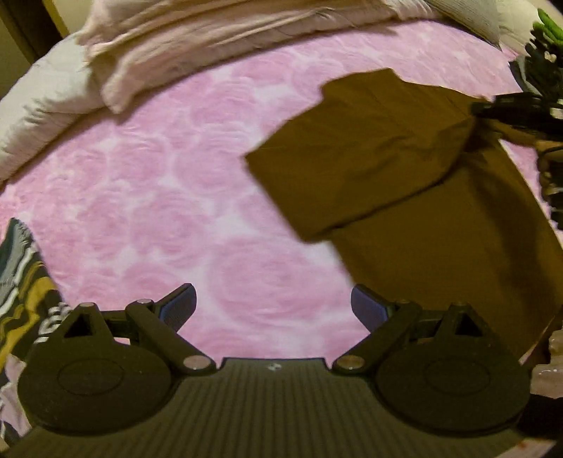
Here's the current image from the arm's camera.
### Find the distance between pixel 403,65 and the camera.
48 centimetres

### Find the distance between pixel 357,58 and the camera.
49 centimetres

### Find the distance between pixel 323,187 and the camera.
37 centimetres

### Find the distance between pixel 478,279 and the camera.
30 centimetres

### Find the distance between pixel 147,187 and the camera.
39 centimetres

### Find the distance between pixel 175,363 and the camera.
6 centimetres

